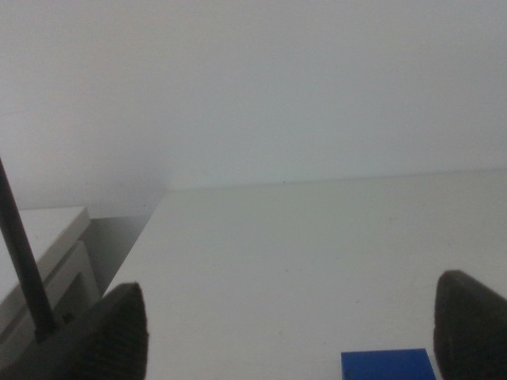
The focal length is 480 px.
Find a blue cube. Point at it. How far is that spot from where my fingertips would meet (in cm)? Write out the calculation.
Where the fingertips would meet: pixel (299, 307), depth ≈ 11.9 cm
Blue cube: pixel (390, 363), depth ≈ 27.3 cm
Ahead = object depth - fingertip depth = 27.3 - 11.9 = 15.4 cm
Right of the fingertips ≈ 5.7 cm
Down from the fingertips ≈ 6.9 cm
Distance = √(ahead² + right² + down²) = √(15.4² + 5.7² + 6.9²) = 17.8 cm
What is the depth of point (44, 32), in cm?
57.5
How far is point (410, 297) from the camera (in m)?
0.41
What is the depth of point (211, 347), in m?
0.37
